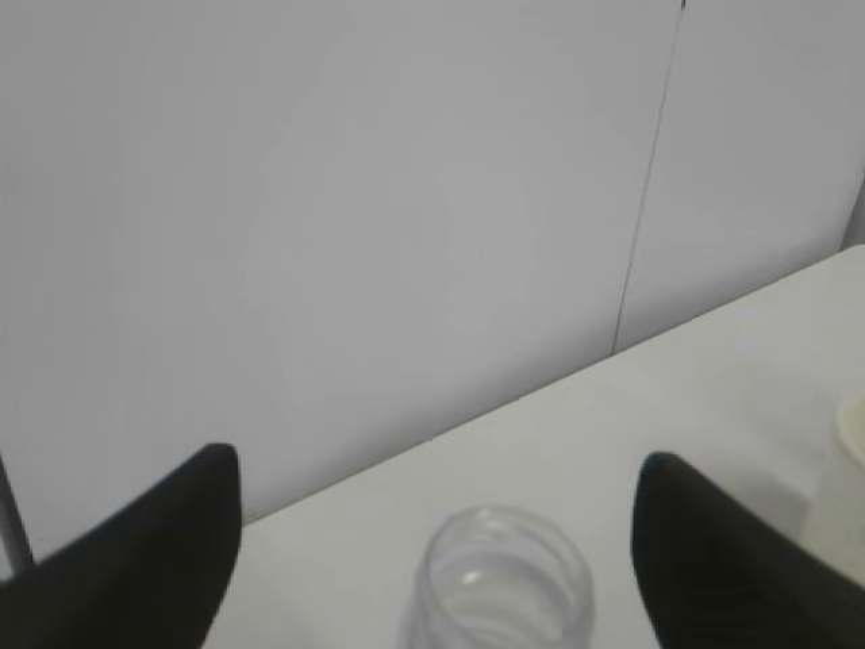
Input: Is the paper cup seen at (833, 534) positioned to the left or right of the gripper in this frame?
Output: Right
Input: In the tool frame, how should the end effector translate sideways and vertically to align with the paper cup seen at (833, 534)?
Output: 18.7cm right, 14.5cm down
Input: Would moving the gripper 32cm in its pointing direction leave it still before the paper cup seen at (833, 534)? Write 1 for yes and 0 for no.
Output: 0
